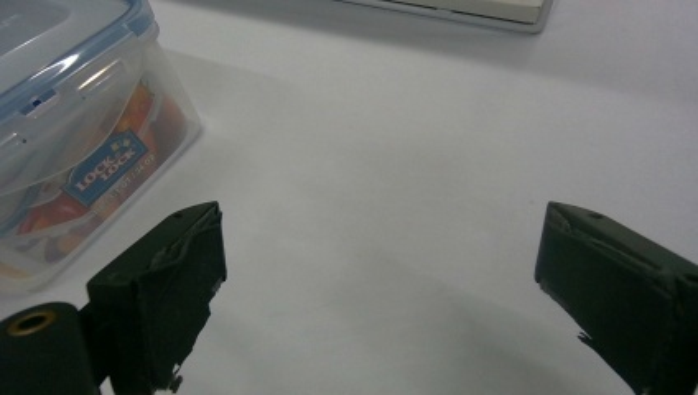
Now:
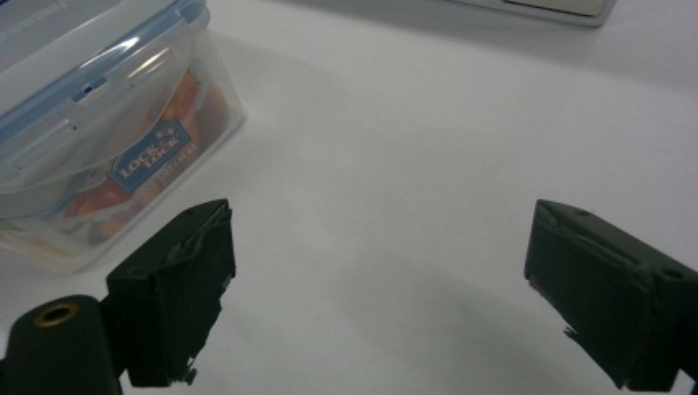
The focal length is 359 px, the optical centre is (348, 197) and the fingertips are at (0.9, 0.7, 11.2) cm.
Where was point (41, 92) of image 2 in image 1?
out of view
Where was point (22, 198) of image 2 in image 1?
out of view
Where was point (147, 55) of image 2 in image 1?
[96, 67]
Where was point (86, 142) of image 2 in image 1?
[37, 155]
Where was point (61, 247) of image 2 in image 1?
[16, 266]
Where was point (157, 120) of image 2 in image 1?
[110, 132]
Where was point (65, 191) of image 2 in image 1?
[17, 207]
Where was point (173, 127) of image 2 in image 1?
[129, 139]
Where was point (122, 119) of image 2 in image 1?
[74, 131]
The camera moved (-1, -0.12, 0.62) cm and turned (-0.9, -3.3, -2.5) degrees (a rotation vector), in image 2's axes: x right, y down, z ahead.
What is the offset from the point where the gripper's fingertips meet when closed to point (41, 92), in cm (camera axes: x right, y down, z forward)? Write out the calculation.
Match in image 1: out of view, so can't triangulate
Depth by eye ≈ 12.0 cm
Right of the camera = (x - centre x) * depth / focal length = (41 - 348) * 12.0 / 359 = -10.3 cm
Down from the camera = (y - centre y) * depth / focal length = (92 - 197) * 12.0 / 359 = -3.5 cm
From the fingertips = (right, down, depth) - fingertips = (-10.3, -3.5, 12.0) - (0.9, 0.7, 11.2) = (-11.2, -4.2, 0.8) cm
Between the fingers? no
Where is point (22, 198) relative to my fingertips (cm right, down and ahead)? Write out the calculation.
Match in image 1: out of view, so can't triangulate
Depth by eye ≈ 12.5 cm
Right of the camera ≈ -11.5 cm
Down from the camera ≈ 0.0 cm
From the fingertips = (right, down, depth) - fingertips = (-11.5, 0.0, 12.5) - (0.9, 0.7, 11.2) = (-12.4, -0.7, 1.3) cm
Between the fingers? no
